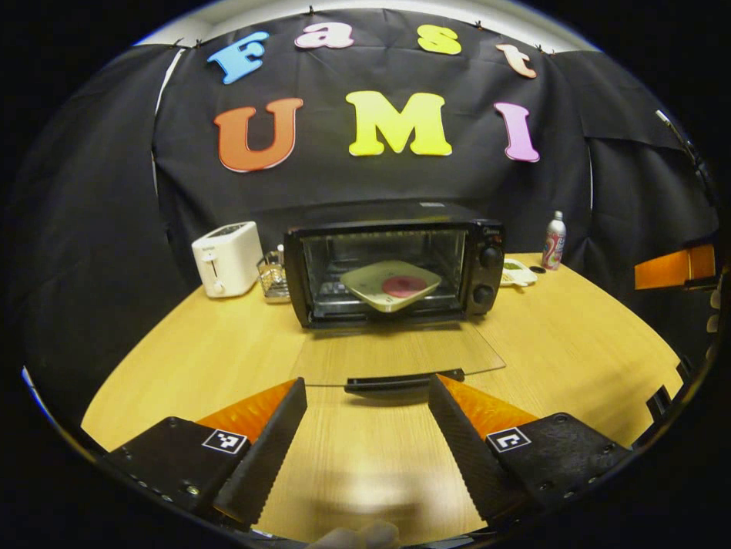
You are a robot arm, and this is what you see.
Prompt: Which would the camera see as farther away: pixel column 519, row 343 or pixel column 333, row 292?
Response: pixel column 333, row 292

Prompt: So how far away from us is pixel column 541, row 392 in this picture (mm)? Just the number.
Response: 212

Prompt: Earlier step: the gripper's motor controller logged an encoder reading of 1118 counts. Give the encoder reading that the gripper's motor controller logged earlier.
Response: 1118 counts

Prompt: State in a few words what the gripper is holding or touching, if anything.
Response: Nothing; the jaws are open

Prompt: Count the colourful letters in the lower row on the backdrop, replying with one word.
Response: Three

Prompt: How far is pixel column 310, row 444 from me, looking through this camera (mm)? Just the number.
Response: 191

Prompt: Which is farther away in this picture, pixel column 343, row 316 or pixel column 505, row 295?
Response: pixel column 505, row 295

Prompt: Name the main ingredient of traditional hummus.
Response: Chickpeas

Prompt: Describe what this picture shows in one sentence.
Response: A two-jawed gripper faces an open toaster oven with a pale dish and a round pink item inside, on a wooden table with a white toaster, in front of a black backdrop with colourful letters.

